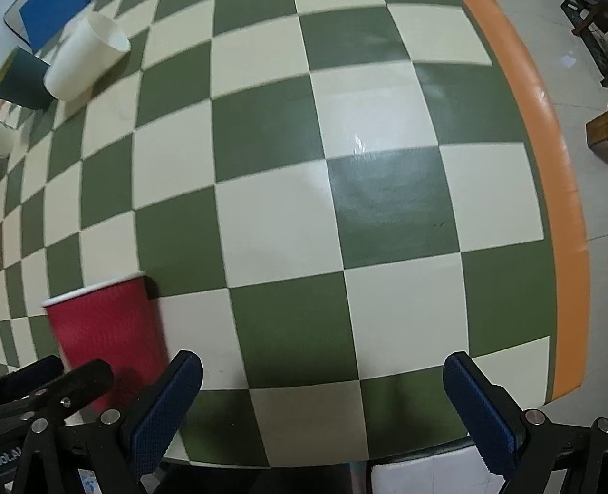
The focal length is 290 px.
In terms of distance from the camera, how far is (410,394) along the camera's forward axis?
175 millimetres

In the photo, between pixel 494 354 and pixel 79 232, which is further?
pixel 79 232

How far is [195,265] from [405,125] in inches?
7.09

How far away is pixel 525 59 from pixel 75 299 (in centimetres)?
41.1

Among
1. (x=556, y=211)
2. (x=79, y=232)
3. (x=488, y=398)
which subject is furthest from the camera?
(x=79, y=232)

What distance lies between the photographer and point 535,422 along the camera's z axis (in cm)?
5.0

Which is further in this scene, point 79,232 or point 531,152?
point 79,232

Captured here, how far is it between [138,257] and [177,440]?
0.542 ft

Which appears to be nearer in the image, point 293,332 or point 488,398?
point 488,398

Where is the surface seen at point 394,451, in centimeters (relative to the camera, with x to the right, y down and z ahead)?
(6.8, 15.5, 17.4)

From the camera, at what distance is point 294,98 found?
7.75 inches

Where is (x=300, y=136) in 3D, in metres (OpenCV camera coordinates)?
(-0.003, -0.078, 0.195)

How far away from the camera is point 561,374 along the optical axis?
5.98 inches

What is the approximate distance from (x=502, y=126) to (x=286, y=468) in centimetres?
32.6

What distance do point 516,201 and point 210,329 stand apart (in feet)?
0.795

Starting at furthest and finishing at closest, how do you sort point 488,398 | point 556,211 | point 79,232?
point 79,232 → point 556,211 → point 488,398

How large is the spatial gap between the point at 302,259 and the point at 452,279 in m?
0.101

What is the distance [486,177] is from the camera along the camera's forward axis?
17.3cm

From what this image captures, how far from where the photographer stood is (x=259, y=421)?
192 mm

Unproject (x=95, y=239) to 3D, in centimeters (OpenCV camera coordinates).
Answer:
(-19.5, -1.1, 22.3)

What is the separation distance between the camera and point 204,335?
200mm

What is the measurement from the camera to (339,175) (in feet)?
0.622

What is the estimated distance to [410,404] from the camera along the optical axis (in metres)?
0.175
